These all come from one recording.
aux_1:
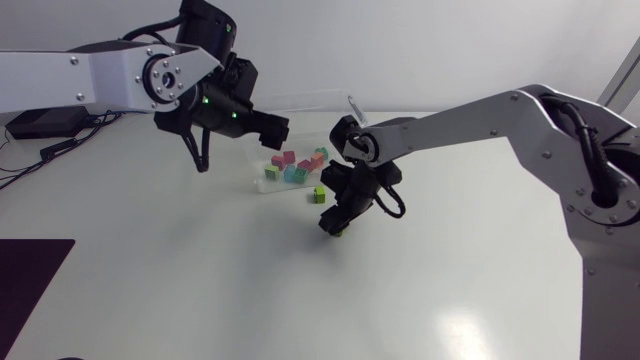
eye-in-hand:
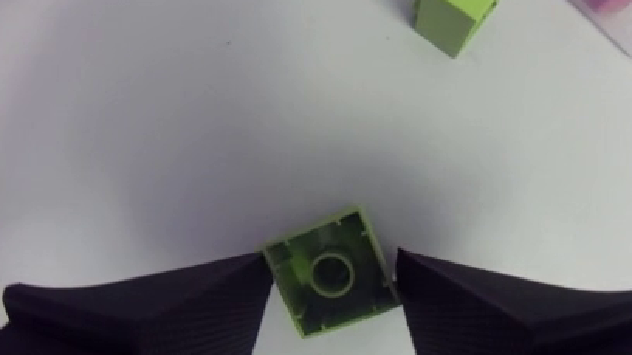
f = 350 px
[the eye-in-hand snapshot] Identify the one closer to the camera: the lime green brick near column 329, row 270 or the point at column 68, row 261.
The lime green brick near column 329, row 270
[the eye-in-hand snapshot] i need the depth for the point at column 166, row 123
0.133 meters
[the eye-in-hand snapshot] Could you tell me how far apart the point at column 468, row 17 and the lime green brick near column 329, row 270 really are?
0.092 meters
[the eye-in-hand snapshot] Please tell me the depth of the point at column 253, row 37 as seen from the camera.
0.129 meters
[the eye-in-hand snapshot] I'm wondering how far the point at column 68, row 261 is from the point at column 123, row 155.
0.064 meters
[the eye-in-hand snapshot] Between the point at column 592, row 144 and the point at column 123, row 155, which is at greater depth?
The point at column 123, row 155
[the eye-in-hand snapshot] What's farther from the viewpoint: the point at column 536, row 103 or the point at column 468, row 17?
The point at column 536, row 103
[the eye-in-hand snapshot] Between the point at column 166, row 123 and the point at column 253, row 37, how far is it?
0.049 meters
